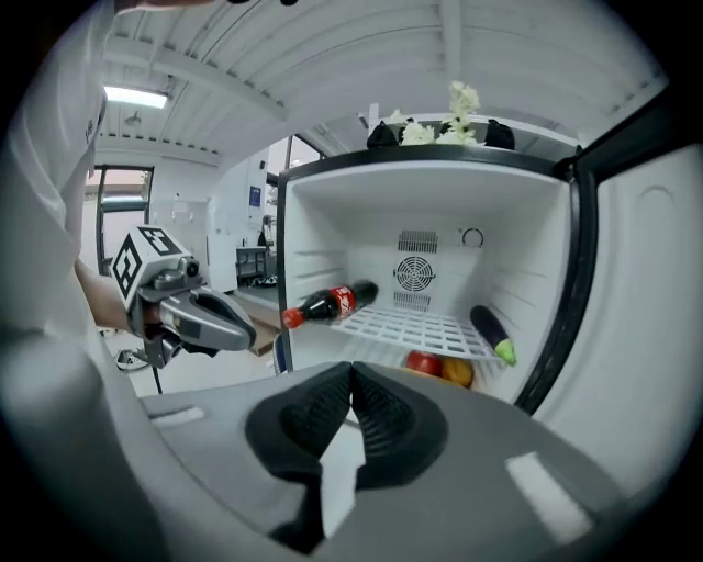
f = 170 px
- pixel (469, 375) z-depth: 29.3 centimetres.
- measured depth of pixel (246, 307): 224.1 centimetres.
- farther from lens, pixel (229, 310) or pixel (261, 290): Pixel (261, 290).
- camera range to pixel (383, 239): 39.8 centimetres.
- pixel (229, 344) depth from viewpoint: 14.2 centimetres.
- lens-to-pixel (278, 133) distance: 180.8 centimetres.
